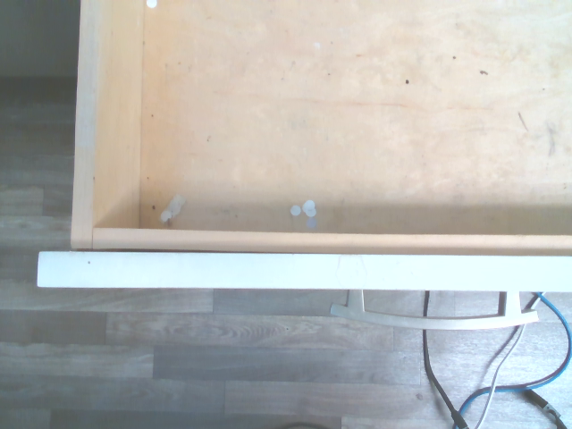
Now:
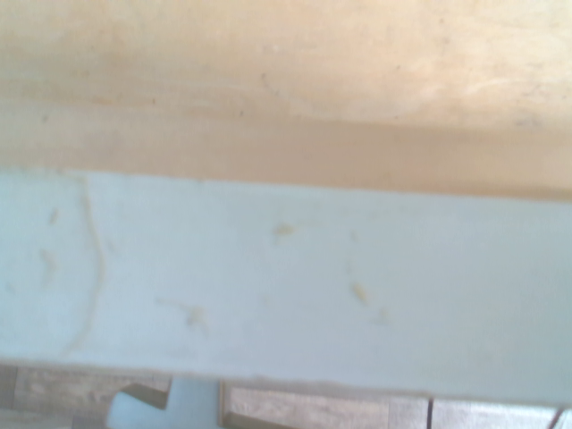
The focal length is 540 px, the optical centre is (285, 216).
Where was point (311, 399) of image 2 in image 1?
[335, 320]
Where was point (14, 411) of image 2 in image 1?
[107, 347]
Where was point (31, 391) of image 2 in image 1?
[119, 330]
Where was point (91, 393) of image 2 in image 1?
[166, 329]
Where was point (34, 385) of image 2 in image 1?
[121, 326]
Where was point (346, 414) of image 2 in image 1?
[362, 329]
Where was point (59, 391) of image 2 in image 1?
[141, 329]
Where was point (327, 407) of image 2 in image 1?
[347, 326]
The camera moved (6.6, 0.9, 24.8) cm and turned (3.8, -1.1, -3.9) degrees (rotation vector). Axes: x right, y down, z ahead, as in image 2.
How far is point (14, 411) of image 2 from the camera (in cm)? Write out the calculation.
Same point in image 1: (107, 347)
Lens distortion: small
With the camera's turn undone = (107, 347) rotated by (-3.8, 1.1, 3.9) degrees = (106, 372)
Shift in x = 106 − 14 = 92 px
Pixels from centre = 106 − 285 = -179 px
Depth = (focal length × move right − pixels from centre × move ahead) / shift = (540 × 6.6 − (-179) × 24.8) / 92 = (3564 − (-4439.2)) / 92 = 8003.2 / 92 = 87.0 cm
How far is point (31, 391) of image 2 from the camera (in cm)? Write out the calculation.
Same point in image 1: (119, 330)
Lens distortion: small
With the camera's turn undone = (119, 330) rotated by (-3.8, 1.1, 3.9) degrees = (119, 356)
Shift in x = 119 − 31 = 88 px
Pixels from centre = 119 − 285 = -166 px
Depth = (focal length × move right − pixels from centre × move ahead) / shift = (540 × 6.6 − (-166) × 24.8) / 88 = (3564 − (-4116.8)) / 88 = 7680.8 / 88 = 87.3 cm
